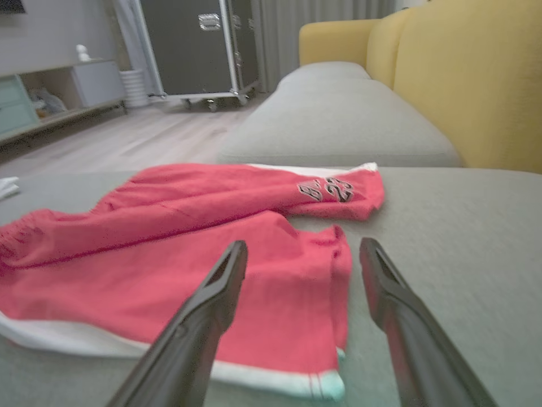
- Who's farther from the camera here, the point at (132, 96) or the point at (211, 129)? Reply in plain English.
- The point at (132, 96) is deeper.
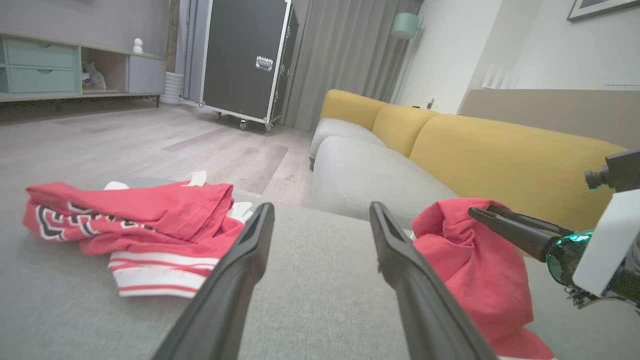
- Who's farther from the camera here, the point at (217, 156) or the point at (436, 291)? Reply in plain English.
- The point at (217, 156) is deeper.
